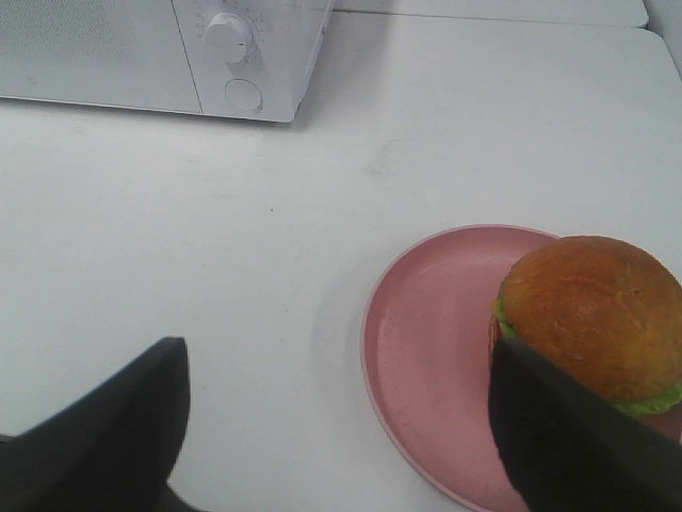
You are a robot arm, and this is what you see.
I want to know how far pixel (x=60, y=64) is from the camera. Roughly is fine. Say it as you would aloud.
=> Five hundred seven millimetres.
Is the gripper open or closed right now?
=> The gripper is open, with its two dark fingers spread apart.
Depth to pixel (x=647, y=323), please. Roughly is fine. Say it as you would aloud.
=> Two hundred sixty-four millimetres.
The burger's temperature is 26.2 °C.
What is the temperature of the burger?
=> 26.2 °C
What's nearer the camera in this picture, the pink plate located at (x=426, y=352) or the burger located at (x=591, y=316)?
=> The burger.
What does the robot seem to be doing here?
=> It seems to be picking up a burger from a plate or placing it there.
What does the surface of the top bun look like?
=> It is smooth and browned, with lighter and darker patches.
